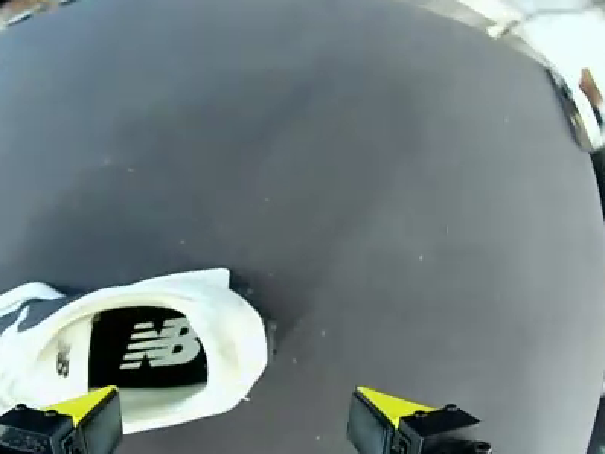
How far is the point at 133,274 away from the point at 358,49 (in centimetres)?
30.5

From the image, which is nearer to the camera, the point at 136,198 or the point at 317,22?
the point at 136,198

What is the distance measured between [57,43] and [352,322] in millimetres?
403

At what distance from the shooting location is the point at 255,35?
27.6cm

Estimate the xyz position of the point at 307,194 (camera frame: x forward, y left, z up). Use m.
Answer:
(0.255, -0.004, 0.026)

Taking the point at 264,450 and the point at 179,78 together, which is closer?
the point at 264,450

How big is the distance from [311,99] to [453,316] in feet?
0.759

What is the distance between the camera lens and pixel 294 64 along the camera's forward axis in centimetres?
27.8

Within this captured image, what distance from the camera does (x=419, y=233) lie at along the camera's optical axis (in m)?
0.275

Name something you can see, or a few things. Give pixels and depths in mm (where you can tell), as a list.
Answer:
- dark insole (145, 349)
- shoe (11, 340): 115 mm

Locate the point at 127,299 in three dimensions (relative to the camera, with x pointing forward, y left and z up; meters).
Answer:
(0.129, 0.079, -0.032)

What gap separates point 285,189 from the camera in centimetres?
25.2

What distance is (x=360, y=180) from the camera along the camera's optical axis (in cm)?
26.9

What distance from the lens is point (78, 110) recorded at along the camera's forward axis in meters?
0.223

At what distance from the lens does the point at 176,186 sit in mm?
232

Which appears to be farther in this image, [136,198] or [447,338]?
[447,338]

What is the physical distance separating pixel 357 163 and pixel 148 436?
283 mm

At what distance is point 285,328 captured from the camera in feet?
0.763
